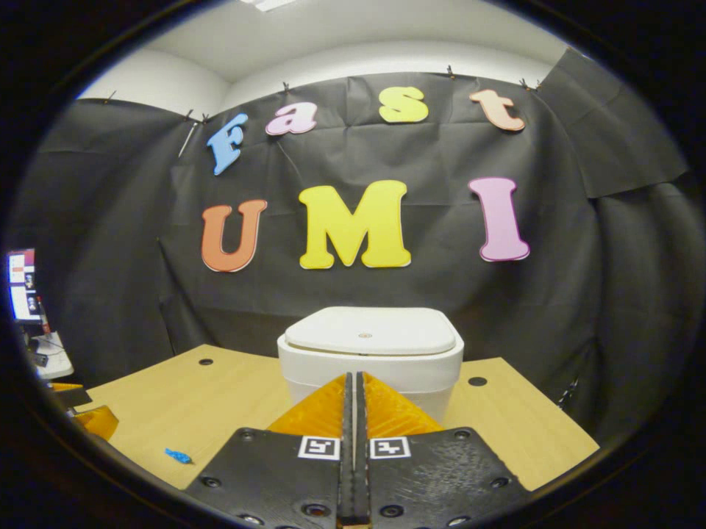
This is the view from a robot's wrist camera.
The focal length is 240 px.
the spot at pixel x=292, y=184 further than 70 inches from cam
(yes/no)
No.
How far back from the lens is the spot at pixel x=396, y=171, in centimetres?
71.4 centimetres.
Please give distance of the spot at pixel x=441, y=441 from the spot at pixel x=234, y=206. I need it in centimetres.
Somewhere around 97.2 centimetres.
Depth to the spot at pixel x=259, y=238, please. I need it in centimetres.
Estimated at 79.3 centimetres.
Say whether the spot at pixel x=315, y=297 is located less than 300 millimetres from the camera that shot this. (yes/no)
No.
